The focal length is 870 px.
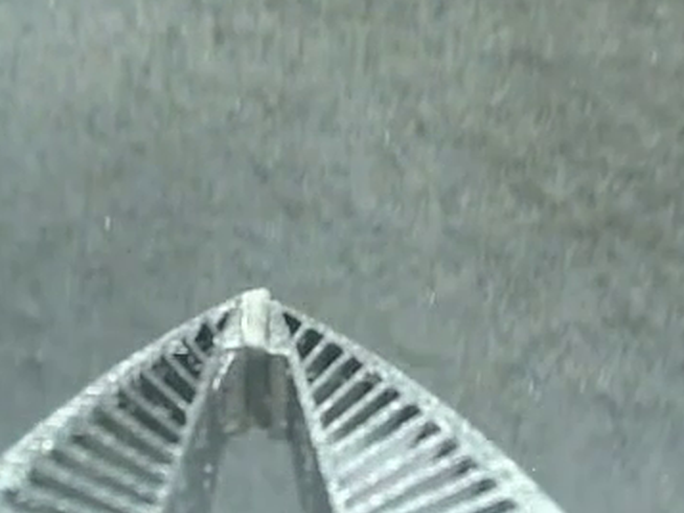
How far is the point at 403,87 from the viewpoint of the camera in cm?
18.4

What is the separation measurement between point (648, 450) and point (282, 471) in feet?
0.24

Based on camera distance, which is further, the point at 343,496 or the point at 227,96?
the point at 227,96

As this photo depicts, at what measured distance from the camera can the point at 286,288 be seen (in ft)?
0.55

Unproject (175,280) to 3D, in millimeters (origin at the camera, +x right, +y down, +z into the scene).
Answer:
(-31, 4, 165)

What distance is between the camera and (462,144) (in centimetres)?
18.3

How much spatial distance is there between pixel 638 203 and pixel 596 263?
17 mm

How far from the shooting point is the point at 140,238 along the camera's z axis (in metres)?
0.17

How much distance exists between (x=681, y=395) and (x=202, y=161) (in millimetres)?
107

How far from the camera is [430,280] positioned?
6.88 inches

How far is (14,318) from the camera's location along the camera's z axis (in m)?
0.16

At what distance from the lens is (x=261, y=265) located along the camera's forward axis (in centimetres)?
16.9

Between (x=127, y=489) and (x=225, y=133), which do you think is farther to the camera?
(x=225, y=133)

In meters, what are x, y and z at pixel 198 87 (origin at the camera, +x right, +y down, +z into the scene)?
(-0.029, -0.035, 0.175)

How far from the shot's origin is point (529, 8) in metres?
0.20

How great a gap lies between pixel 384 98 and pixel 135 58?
52 mm

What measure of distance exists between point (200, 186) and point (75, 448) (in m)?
0.08

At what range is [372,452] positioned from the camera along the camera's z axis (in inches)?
3.89

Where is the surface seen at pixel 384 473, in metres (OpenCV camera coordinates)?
(0.004, 0.023, 0.096)

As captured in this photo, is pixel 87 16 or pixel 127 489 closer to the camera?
pixel 127 489
